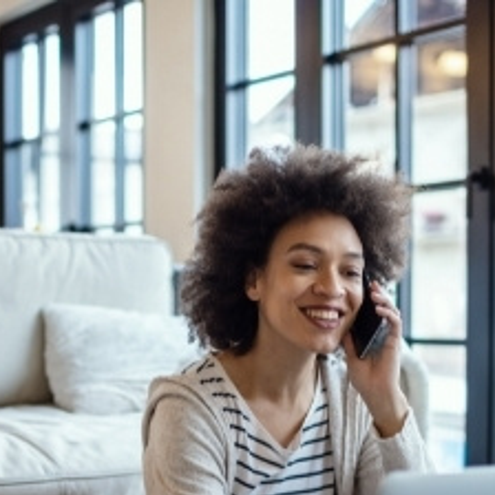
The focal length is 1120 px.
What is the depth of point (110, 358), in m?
2.805
